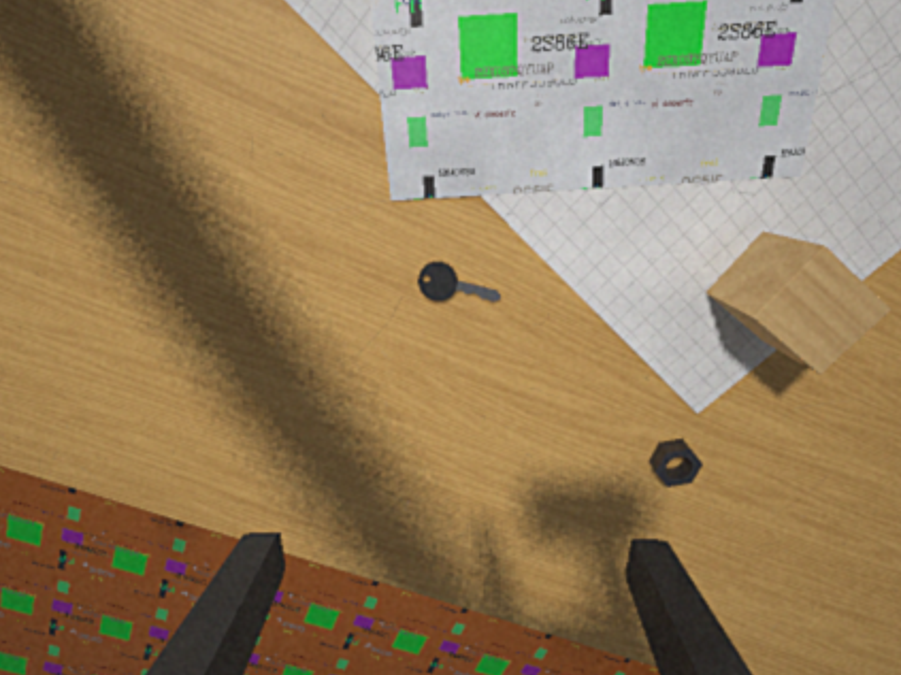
Query: from the fingertips, is the spot at <224, 35> under 40 cm away
True or false?
Result: True
Query: Is the key less than 50 cm from the gripper's fingertips? True or false?
Result: True
Query: Alignment to the block, two components please: lateral and vertical. Use cm.
Result: 15.4 cm to the right; 0.6 cm up
Query: Sideways distance, fingertips to the nut, in cm?
Result: 13.8 cm to the right
Query: Check: the spot at <30, 305> lies to the left of the end effector? True or false?
Result: True
